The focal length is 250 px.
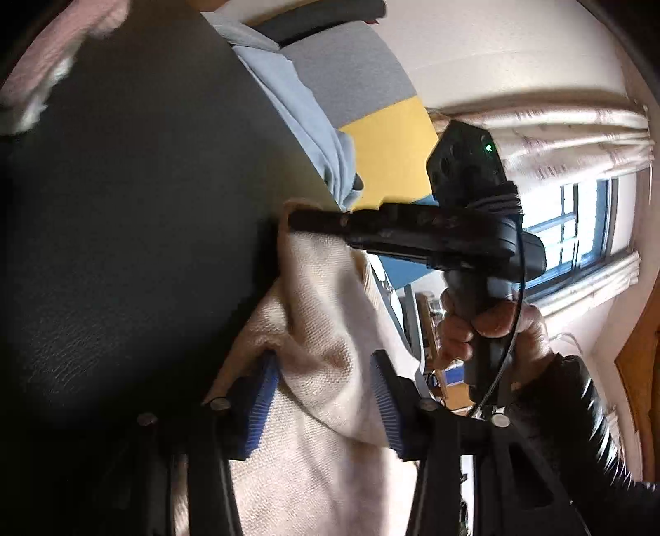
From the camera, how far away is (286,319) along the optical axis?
0.151 m

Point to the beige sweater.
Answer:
[330,313]

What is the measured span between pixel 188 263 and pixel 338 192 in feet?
2.085

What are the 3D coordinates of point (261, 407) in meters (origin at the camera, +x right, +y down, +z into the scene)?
(-0.024, 0.045, 0.086)

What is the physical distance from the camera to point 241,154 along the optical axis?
0.605 feet

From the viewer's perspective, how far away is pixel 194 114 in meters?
0.138

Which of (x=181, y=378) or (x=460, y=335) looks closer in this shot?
(x=181, y=378)

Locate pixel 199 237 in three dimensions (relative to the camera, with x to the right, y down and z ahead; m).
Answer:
(-0.067, -0.027, 0.122)

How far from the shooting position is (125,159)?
84 mm

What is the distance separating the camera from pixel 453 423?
0.066 metres

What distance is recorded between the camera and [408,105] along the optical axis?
0.706 meters

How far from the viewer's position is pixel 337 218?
0.493ft

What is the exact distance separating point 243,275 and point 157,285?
59 millimetres

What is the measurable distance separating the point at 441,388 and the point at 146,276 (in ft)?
5.433

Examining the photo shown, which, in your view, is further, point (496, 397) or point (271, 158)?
point (271, 158)

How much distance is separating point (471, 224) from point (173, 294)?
0.148 meters

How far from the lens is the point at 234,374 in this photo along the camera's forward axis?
107 mm

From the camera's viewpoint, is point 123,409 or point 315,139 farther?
point 315,139
